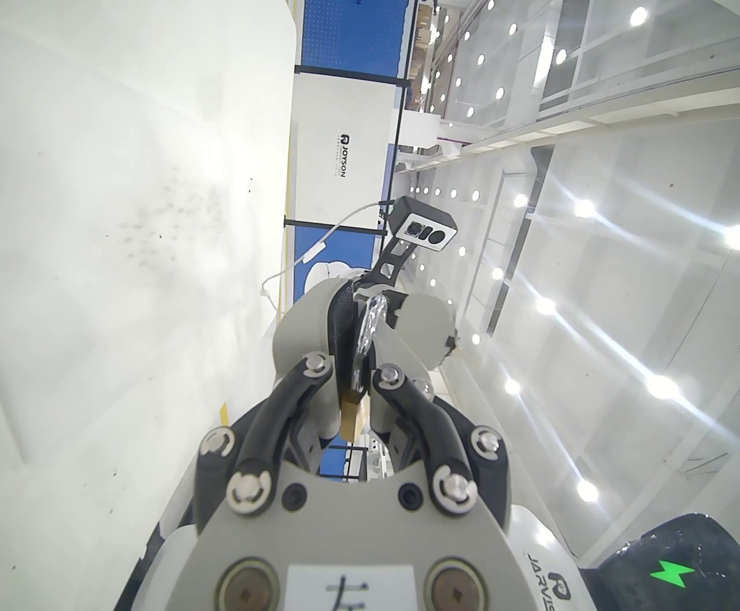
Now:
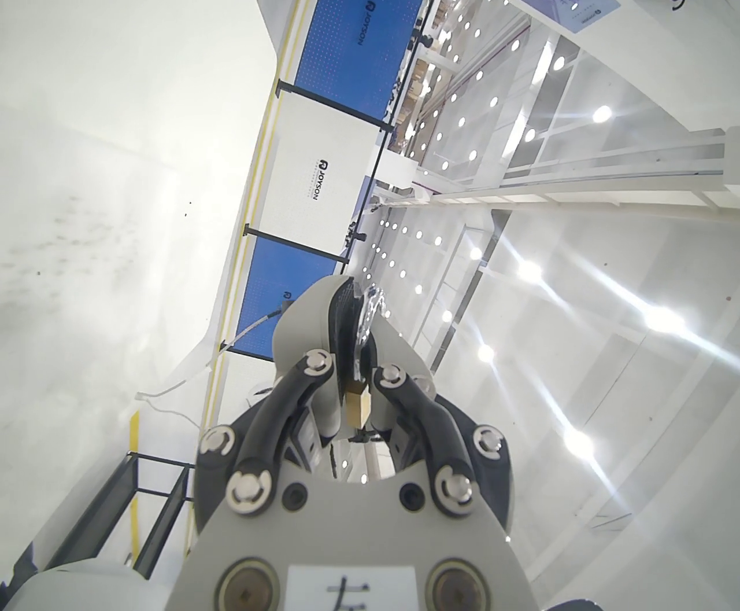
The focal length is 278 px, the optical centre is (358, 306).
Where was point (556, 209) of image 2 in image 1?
[605, 132]
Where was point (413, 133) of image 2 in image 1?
[429, 85]
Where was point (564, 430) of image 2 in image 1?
[643, 376]
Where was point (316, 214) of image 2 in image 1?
[346, 192]
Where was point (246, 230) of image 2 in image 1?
[285, 221]
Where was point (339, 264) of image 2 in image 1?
[378, 237]
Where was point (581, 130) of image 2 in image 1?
[619, 39]
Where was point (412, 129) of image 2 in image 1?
[427, 82]
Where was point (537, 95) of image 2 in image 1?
[560, 10]
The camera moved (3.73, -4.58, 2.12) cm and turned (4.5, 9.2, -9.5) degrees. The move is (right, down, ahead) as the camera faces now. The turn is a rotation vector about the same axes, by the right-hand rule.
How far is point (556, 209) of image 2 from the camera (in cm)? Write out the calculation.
Same point in image 1: (605, 132)
Lens distortion: too large to triangulate
Depth ≈ 708.2 cm
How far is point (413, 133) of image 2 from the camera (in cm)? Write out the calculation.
Same point in image 1: (429, 85)
Lens distortion: too large to triangulate
Depth ≈ 1037.9 cm
